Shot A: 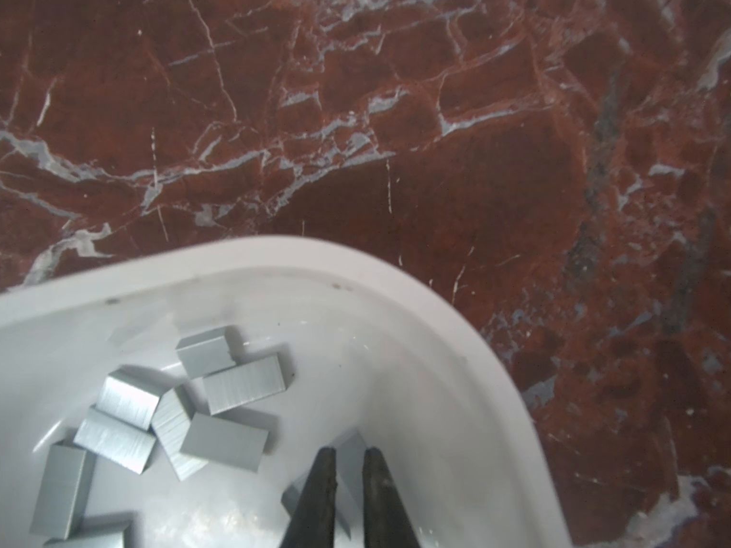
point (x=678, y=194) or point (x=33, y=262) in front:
point (x=33, y=262)
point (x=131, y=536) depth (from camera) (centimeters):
10.7
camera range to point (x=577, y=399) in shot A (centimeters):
12.8
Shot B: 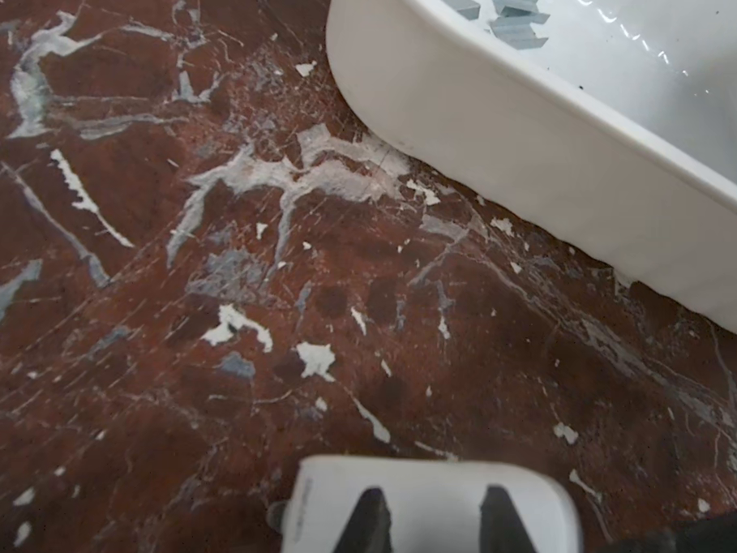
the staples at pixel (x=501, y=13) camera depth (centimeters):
22.8
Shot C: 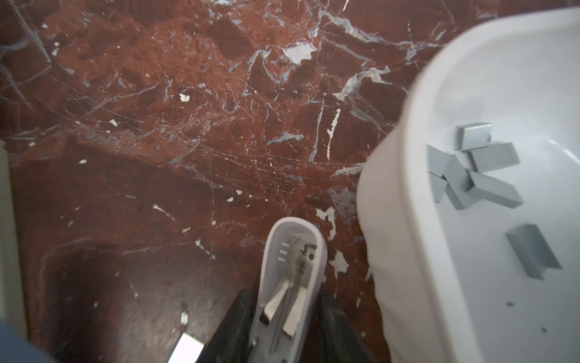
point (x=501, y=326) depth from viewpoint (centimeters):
10.5
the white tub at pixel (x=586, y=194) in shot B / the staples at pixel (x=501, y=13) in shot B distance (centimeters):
11.0
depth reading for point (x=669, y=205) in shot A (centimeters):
14.1
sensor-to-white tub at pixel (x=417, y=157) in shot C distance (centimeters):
5.2
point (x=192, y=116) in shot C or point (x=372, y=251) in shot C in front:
point (x=372, y=251) in shot C
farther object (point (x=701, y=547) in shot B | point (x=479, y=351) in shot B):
point (x=479, y=351) in shot B
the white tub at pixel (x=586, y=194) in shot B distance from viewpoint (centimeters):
16.0
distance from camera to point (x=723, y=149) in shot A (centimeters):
14.7
